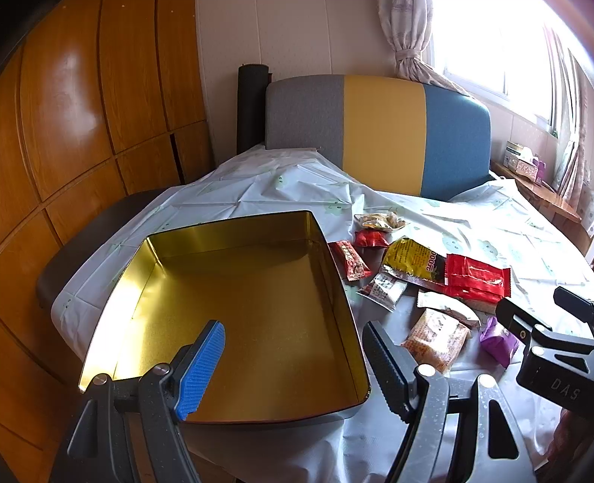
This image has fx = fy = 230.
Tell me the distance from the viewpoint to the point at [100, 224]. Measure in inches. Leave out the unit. 21.7
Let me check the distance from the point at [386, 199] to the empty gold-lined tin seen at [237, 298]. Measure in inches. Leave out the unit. 14.2
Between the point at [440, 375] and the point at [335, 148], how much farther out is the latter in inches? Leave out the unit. 36.5
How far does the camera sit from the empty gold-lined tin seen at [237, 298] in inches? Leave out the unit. 11.0
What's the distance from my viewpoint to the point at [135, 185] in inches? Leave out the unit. 33.6
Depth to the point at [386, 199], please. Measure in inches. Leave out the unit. 18.2
